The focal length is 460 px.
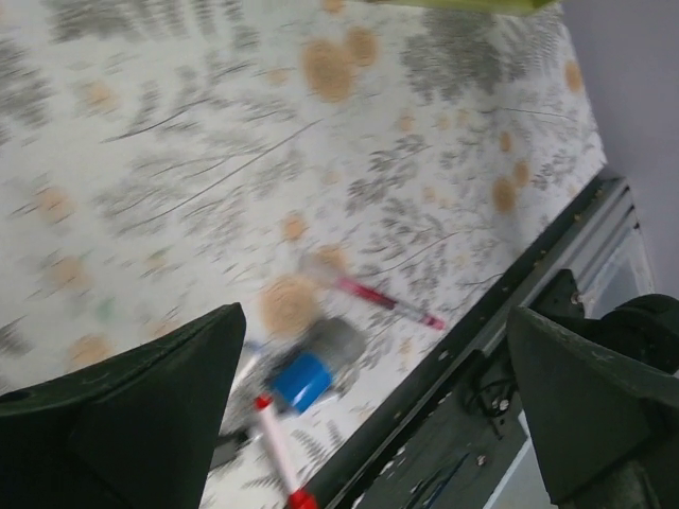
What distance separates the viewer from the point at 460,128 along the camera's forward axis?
0.41 metres

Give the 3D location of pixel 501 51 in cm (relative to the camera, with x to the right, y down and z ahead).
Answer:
(16.6, -20.8, 45.4)

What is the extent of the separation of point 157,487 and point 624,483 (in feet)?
0.29

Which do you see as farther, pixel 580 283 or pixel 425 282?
pixel 580 283

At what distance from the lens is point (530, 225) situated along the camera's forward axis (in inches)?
18.57

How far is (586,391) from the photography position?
86 mm

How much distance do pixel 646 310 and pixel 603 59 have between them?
0.36 m

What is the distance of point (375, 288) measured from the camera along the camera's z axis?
0.35 m

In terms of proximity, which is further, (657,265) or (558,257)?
(657,265)

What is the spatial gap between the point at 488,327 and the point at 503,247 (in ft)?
0.27

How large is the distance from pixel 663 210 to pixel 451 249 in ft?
1.33

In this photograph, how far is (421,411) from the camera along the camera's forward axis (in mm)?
381

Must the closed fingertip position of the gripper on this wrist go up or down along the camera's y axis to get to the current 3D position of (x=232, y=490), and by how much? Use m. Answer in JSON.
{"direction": "down", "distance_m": 0.125}

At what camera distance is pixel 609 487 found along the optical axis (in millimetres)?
77

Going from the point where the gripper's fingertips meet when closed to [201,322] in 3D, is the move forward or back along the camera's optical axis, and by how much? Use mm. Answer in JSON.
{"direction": "back", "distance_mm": 23}

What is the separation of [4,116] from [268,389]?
0.20 metres

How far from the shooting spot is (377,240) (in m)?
0.35

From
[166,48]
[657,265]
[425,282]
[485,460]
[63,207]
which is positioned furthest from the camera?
[657,265]

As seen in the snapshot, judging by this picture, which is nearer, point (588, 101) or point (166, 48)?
point (166, 48)

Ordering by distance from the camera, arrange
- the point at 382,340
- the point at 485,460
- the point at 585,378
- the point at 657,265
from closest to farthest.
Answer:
1. the point at 585,378
2. the point at 382,340
3. the point at 485,460
4. the point at 657,265

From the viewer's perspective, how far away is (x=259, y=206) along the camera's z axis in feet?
0.99

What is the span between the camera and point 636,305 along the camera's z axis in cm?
35.8

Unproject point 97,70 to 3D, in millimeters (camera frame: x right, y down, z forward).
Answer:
(-128, -97, 253)

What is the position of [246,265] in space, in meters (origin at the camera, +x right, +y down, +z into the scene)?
(-0.058, 0.007, 0.295)

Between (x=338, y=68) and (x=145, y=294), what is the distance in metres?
0.21

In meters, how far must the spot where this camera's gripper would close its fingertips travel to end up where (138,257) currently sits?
0.17

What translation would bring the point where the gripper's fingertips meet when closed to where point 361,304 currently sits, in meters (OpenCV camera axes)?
(0.006, 0.018, 0.194)
